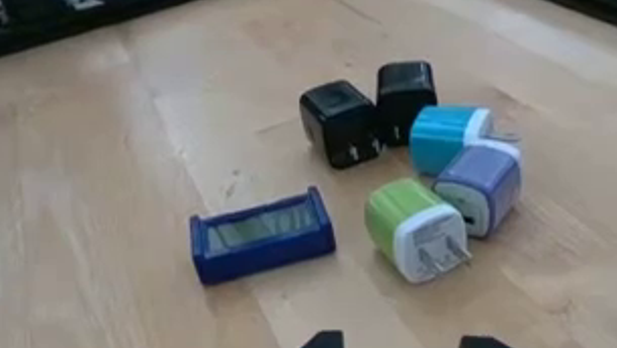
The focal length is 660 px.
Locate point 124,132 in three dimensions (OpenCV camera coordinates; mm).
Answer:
(-120, -26, 442)

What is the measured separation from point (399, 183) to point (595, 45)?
228 mm

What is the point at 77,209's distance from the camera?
14.46 inches

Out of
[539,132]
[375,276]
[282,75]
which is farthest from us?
[282,75]

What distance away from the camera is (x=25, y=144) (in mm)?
453

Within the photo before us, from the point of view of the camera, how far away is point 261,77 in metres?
0.478

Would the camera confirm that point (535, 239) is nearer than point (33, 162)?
Yes

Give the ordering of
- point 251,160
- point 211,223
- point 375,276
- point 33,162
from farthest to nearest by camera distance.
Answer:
1. point 33,162
2. point 251,160
3. point 211,223
4. point 375,276

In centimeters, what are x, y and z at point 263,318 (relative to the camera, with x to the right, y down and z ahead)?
(-1.8, 5.9, 26.5)

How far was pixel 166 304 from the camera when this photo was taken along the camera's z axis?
11.18 inches

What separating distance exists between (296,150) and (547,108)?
0.143m

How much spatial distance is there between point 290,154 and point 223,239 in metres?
0.097

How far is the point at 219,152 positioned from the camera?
0.394m

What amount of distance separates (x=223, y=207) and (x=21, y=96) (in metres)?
0.273

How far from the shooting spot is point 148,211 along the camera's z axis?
1.161 ft

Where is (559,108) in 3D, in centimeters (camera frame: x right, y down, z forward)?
(14.1, -3.6, 37.0)

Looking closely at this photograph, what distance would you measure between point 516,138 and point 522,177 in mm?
39

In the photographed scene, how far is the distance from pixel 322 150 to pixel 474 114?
0.082 metres

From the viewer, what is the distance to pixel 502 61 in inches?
17.01

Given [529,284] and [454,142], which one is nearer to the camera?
[529,284]

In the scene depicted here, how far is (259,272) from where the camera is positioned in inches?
11.48

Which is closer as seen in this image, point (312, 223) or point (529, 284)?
point (529, 284)

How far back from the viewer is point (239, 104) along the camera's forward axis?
1.468 ft
